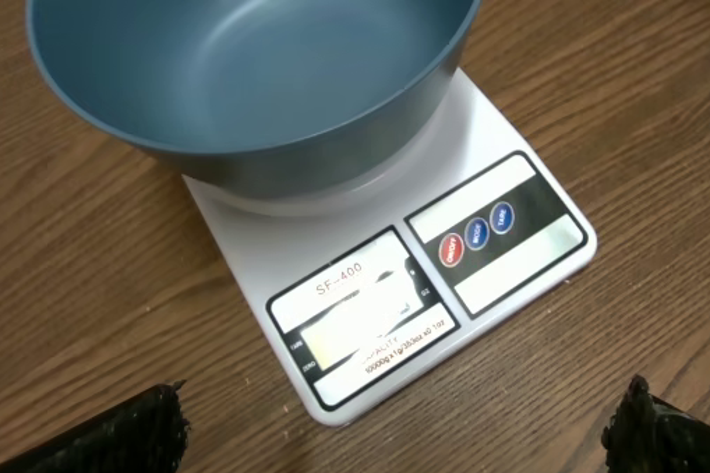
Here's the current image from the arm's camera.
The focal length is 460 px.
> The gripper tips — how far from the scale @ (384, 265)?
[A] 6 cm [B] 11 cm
B
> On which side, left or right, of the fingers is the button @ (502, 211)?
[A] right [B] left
A
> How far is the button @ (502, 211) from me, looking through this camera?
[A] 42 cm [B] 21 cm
B
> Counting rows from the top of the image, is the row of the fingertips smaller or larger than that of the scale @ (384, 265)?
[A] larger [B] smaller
A
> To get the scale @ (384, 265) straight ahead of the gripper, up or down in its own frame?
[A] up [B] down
B
